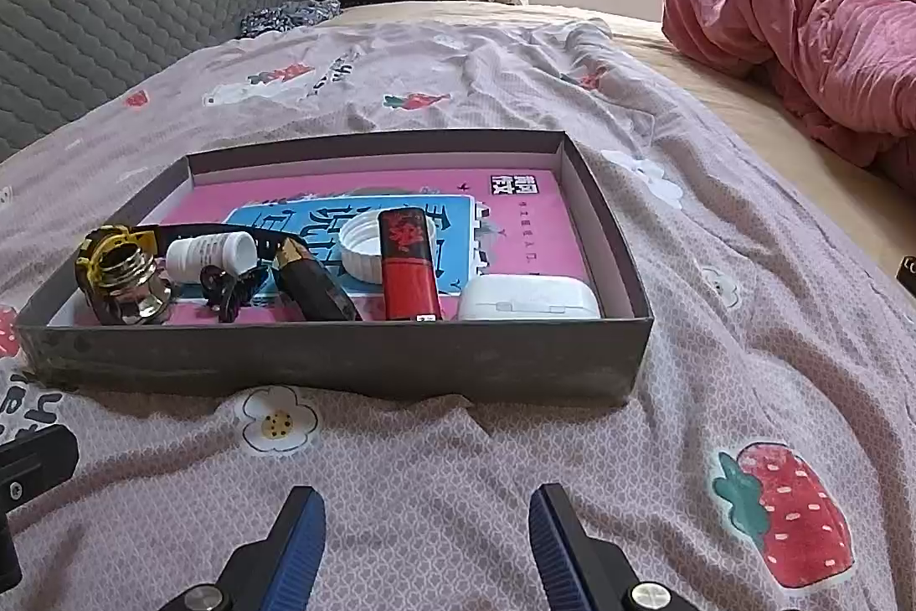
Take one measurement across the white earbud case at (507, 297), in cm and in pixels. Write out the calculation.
Physical span: about 5.7 cm
Opposite edges: (459, 297), (595, 297)
Span in the image = 595 - 459 = 136 px
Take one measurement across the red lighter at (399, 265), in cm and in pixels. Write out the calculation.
Physical span: about 2.2 cm
Opposite edges: (381, 267), (432, 263)
Span in the image = sqrt((432 - 381)^2 + (267 - 263)^2) = 51 px
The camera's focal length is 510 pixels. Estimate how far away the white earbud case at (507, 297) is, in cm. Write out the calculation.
Depth = focal length * physical span / span in the image = 510 * 5.7 / 136 = 21.4 cm
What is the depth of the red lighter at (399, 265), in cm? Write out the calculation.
Depth = focal length * physical span / span in the image = 510 * 2.2 / 51 = 22.0 cm
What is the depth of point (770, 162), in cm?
43.9
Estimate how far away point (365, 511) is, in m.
0.172
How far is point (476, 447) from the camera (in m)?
0.189
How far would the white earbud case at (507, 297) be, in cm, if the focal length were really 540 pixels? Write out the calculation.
Depth = focal length * physical span / span in the image = 540 * 5.7 / 136 = 22.6 cm
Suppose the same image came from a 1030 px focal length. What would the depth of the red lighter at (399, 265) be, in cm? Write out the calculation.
Depth = focal length * physical span / span in the image = 1030 * 2.2 / 51 = 44.4 cm
